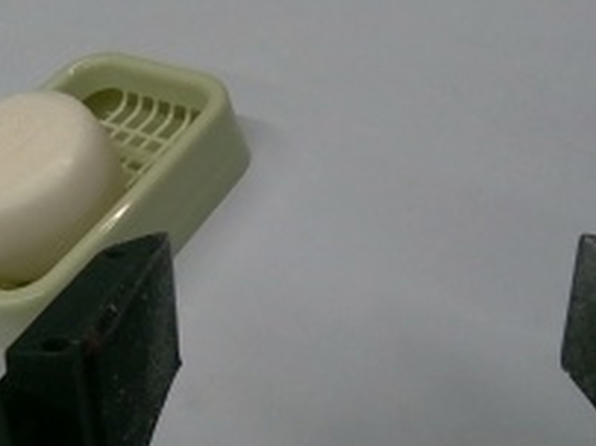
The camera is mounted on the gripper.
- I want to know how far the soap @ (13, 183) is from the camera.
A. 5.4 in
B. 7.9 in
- B
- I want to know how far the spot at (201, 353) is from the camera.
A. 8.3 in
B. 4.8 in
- A
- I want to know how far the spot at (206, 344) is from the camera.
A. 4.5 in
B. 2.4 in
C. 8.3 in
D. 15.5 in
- C
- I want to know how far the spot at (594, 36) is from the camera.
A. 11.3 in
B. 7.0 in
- A
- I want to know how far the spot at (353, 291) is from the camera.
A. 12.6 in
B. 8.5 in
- B
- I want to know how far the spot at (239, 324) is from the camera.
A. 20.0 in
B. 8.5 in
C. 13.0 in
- B
